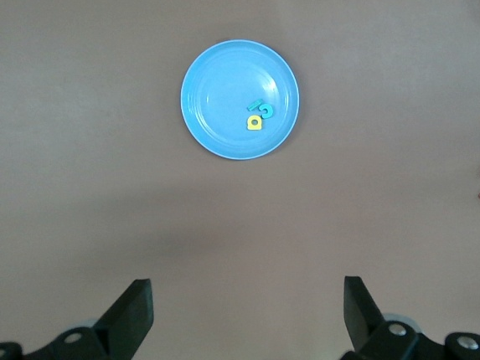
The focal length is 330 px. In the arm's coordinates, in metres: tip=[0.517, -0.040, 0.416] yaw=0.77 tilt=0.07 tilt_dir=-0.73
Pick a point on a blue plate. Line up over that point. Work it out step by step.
Blue plate: at (235, 74)
Going straight down, the gripper lands at: (263, 159)
Gap right in the image ≈ -0.045 m
Gap up in the image ≈ 0.146 m
Image right, in the arm's axes = (cos(yaw), sin(yaw)) = (cos(0.77), sin(0.77)) = (0.718, 0.696)
Image up, in the arm's axes = (-sin(yaw), cos(yaw)) = (-0.696, 0.718)
Move = gap right × image right + gap up × image up = -0.045 × (0.718, 0.696) + 0.146 × (-0.696, 0.718) = (-0.134, 0.074) m
Target = tip + move = (0.517, -0.040) + (-0.134, 0.074) = (0.383, 0.034) m
Distance to move = √((-0.134)² + 0.074²) = 0.153 m
Already lined up (within 0.02 m)? 0.153 ≥ 0.02, so no
